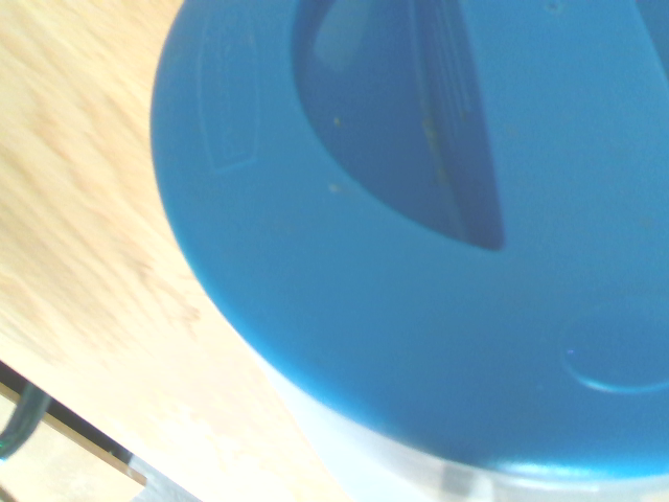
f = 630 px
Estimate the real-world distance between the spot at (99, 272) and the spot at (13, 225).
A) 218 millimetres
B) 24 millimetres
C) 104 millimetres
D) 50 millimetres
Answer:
D
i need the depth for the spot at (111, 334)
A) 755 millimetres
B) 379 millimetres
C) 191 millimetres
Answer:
B
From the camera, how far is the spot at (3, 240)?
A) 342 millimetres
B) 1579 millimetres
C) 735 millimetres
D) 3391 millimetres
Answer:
A
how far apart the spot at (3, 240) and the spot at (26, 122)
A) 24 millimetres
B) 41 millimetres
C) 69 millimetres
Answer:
C
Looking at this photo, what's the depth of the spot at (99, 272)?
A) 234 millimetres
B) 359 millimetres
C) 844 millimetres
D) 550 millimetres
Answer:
B
